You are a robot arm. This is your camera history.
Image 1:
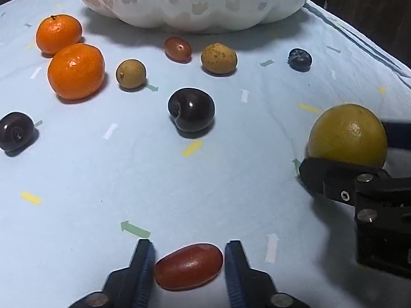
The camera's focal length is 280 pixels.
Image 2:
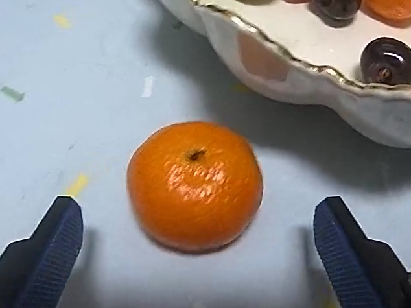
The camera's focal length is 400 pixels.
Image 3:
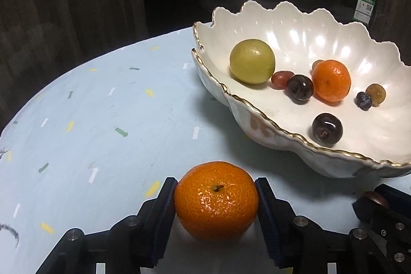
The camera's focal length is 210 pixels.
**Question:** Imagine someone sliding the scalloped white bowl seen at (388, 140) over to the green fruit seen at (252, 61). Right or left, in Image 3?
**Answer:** Left

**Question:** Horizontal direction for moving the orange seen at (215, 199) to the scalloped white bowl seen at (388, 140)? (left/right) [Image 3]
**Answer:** Right

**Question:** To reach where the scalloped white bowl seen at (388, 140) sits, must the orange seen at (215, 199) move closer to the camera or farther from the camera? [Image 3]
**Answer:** Farther

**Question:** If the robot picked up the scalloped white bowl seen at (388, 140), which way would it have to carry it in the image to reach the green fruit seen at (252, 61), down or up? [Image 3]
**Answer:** Up

